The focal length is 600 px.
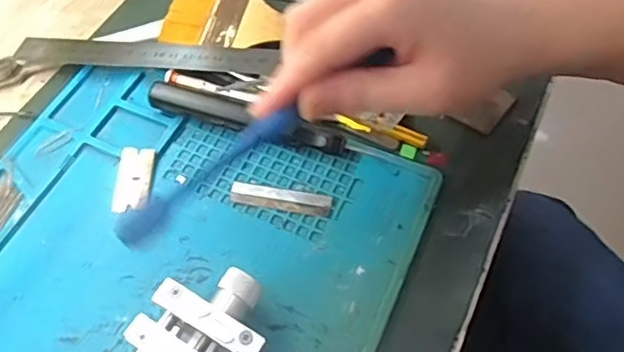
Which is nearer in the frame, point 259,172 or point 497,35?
point 497,35

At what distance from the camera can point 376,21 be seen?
0.839 ft

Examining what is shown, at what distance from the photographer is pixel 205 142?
36.4cm

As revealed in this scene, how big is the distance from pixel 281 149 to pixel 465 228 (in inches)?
4.47

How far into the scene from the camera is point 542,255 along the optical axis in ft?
1.92

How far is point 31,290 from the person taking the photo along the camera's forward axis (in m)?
0.32

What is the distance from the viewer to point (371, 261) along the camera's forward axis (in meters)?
0.32

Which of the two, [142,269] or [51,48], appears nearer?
[142,269]

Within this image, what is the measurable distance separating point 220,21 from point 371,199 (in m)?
0.17

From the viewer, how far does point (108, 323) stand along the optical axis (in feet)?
1.01

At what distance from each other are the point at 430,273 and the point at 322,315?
0.06 metres

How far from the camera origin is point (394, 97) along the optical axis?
0.28 m

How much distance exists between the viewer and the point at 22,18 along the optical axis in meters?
0.43

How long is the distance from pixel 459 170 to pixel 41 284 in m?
0.24

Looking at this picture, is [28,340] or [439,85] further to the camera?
[28,340]

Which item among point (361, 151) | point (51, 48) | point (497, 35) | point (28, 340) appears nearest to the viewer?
point (497, 35)

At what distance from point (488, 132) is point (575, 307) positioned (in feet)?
0.94

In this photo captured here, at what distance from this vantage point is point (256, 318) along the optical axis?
1.001 feet

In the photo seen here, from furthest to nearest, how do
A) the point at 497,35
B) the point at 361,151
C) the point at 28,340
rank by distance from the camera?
1. the point at 361,151
2. the point at 28,340
3. the point at 497,35

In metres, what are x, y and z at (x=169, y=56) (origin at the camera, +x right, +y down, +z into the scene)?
(-0.094, -0.079, 0.387)

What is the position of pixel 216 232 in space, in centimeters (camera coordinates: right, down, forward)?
(-5.3, 3.1, 33.2)

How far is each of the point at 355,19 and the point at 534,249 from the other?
1.335 ft

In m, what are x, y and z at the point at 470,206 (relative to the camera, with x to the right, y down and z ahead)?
(0.086, 0.016, 0.336)
